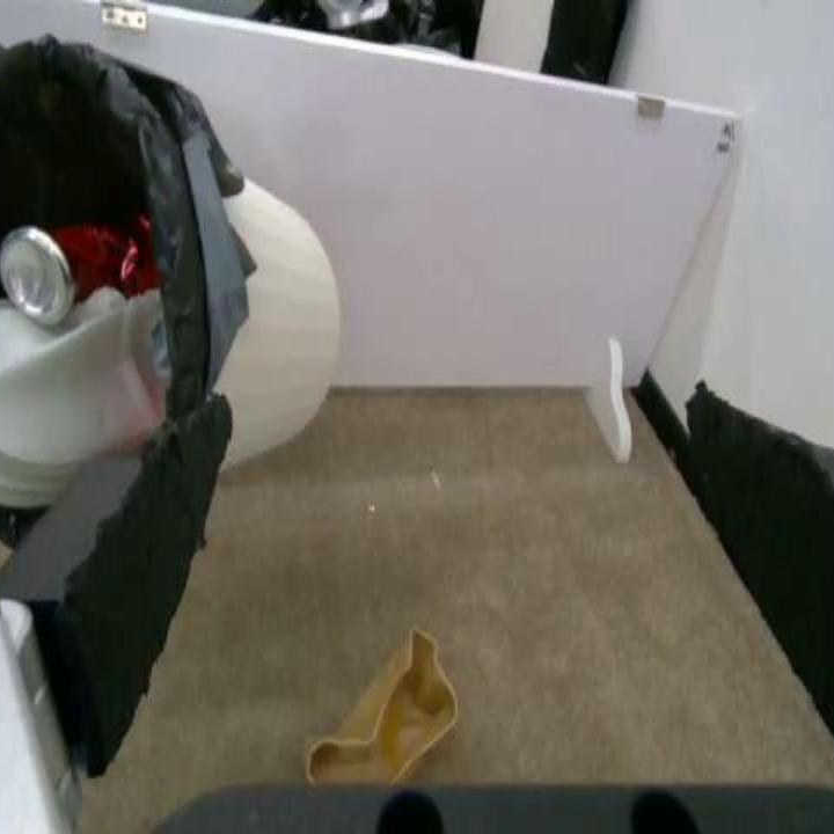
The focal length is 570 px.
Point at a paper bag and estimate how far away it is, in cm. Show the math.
Pixel: (387, 717)
Edges: (359, 699), (424, 756)
Size in pixels = √((424 - 359)² + (756 - 699)²) = 86 px
True size ≈ 9.3 cm
Distance from the camera = focal length · true size / size in pixels = 570 · 9.3 / 86 = 61.6 cm
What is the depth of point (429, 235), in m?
0.821
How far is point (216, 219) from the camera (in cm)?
35.5
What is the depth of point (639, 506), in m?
0.913
